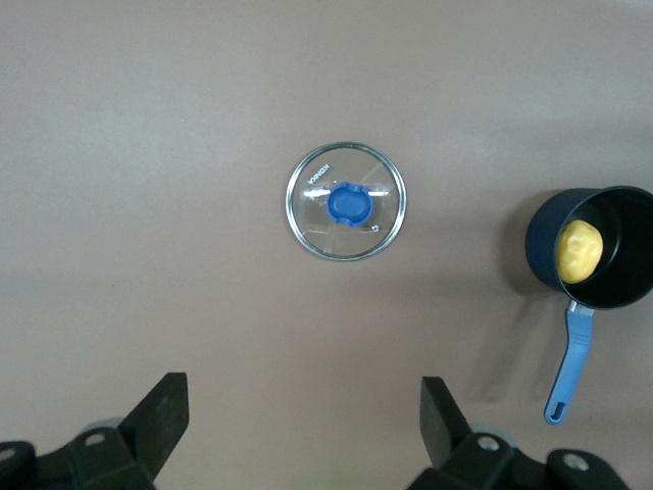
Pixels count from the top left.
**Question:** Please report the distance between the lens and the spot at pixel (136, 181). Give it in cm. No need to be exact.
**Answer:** 55 cm

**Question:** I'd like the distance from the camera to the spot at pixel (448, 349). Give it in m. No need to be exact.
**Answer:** 0.63 m

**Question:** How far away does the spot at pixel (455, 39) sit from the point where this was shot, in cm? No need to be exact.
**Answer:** 55 cm

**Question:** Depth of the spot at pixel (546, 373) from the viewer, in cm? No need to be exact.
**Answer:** 65 cm

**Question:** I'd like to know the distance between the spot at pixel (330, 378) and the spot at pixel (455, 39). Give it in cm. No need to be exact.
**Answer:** 53 cm

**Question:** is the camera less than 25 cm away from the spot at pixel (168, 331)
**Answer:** no

